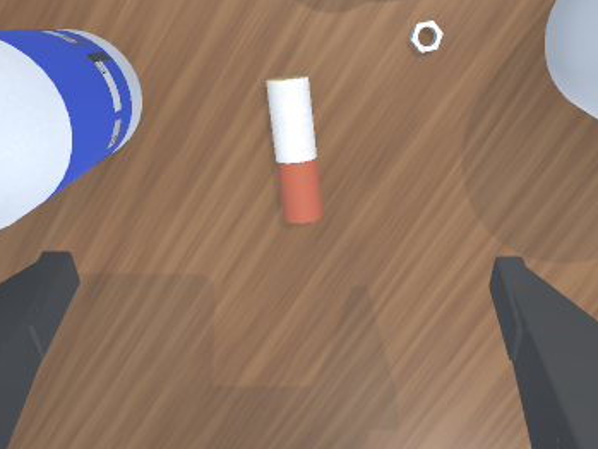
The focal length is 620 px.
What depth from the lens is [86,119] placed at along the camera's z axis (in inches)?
6.32

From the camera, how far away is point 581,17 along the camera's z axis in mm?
177

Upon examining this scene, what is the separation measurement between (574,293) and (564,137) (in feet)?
0.21

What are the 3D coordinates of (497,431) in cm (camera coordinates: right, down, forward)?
(8.6, 9.0, 26.3)

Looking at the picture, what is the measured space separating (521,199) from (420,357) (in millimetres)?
76

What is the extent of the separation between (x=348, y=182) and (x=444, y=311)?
6.7 cm

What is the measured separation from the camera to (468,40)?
0.21 meters

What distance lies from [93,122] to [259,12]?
0.07m

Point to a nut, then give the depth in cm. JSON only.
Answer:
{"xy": [436, 36], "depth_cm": 20.9}

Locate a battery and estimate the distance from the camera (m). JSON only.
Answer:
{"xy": [295, 148], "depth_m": 0.210}

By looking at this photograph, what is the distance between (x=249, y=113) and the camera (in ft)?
0.72

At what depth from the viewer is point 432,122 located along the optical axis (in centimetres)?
22.2

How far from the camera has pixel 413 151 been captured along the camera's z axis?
226mm

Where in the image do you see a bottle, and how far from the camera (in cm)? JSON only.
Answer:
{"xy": [11, 122], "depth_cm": 12.8}

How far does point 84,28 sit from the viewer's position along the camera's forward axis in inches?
8.34

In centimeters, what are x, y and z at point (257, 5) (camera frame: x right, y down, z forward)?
(-1.4, -7.4, 21.0)

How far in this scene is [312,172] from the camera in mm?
215
